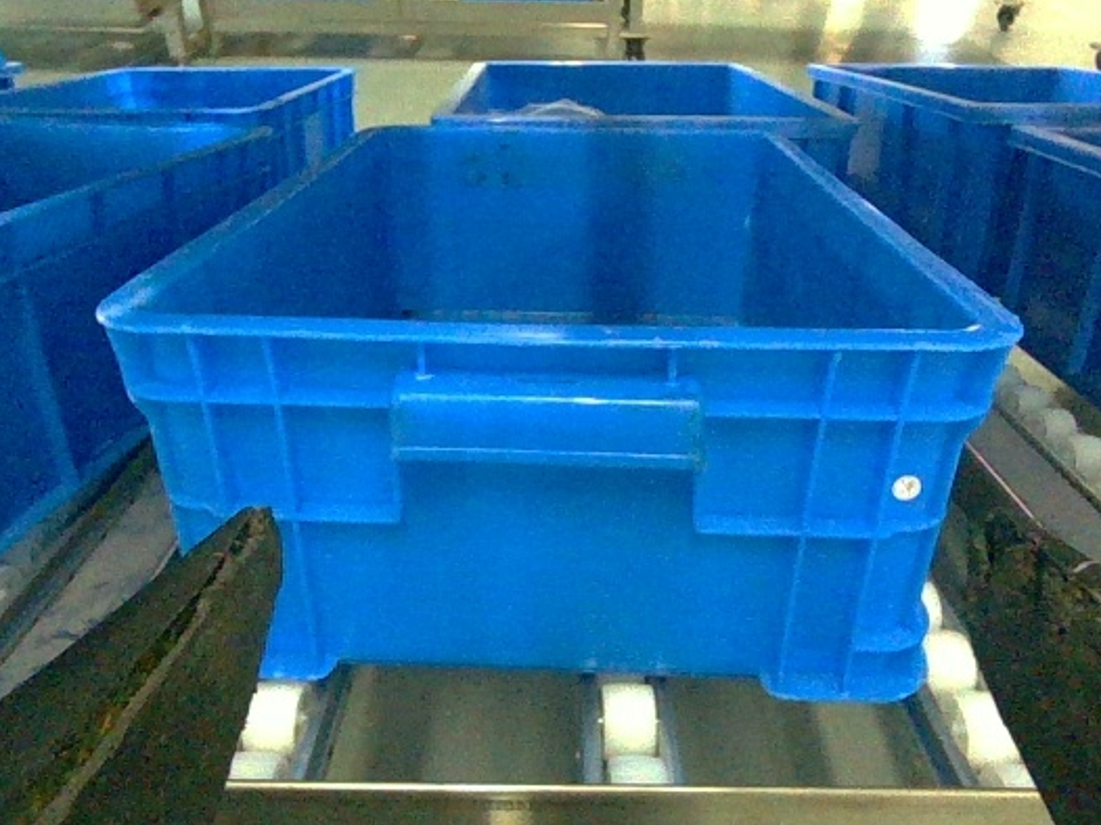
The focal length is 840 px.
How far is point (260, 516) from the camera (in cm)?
9.7
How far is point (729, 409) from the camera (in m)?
0.279
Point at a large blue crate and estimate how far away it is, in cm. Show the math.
Location: (574, 400)
Opposite edges: (129, 387), (976, 424)
Size in pixels = √((976 − 129)² + (424 − 387)²) = 848 px
True size ≈ 29.4 cm
Depth = focal length × true size / size in pixels = 840 × 29.4 / 848 = 29.1 cm
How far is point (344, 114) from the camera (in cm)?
100.7
